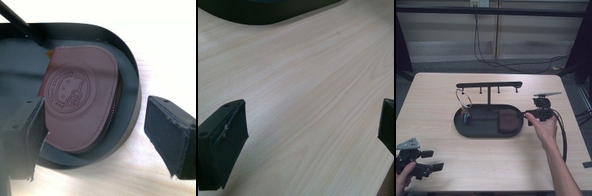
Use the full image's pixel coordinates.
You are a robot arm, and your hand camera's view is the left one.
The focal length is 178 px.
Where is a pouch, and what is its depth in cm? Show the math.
Location: (82, 98)
Edge pixels: (61, 149), (96, 45)
Apparent span = √((96 - 61)² + (149 - 45)²) = 110 px
Real span ≈ 10.8 cm
Depth = focal length · real span / apparent span = 178 · 10.8 / 110 = 17.5 cm
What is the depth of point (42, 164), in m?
0.19
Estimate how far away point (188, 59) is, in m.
0.17
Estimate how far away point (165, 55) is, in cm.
17.7
